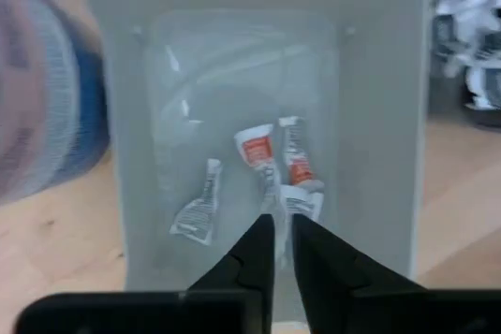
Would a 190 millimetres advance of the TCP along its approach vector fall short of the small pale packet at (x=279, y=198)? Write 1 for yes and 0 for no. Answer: 0
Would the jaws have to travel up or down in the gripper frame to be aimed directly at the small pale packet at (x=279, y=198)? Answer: down
